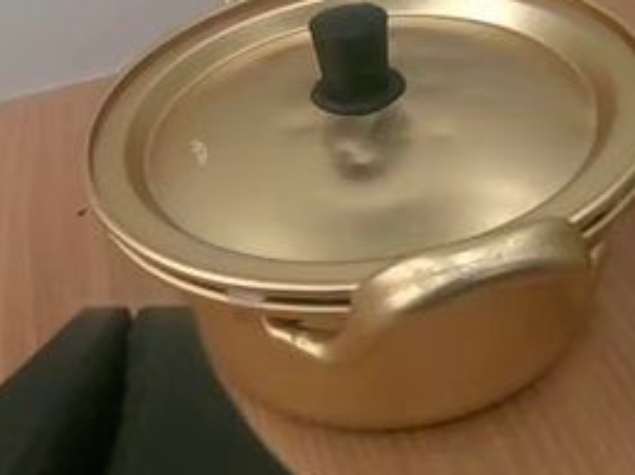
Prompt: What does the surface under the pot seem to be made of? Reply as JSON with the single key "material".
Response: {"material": "wood"}

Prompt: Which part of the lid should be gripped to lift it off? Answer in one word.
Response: Knob

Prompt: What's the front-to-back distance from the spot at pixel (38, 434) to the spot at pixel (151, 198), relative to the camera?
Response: 18.6 centimetres

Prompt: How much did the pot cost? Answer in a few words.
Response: Can't tell from the photo.

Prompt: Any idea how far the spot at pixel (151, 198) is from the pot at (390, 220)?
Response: 7.1 centimetres

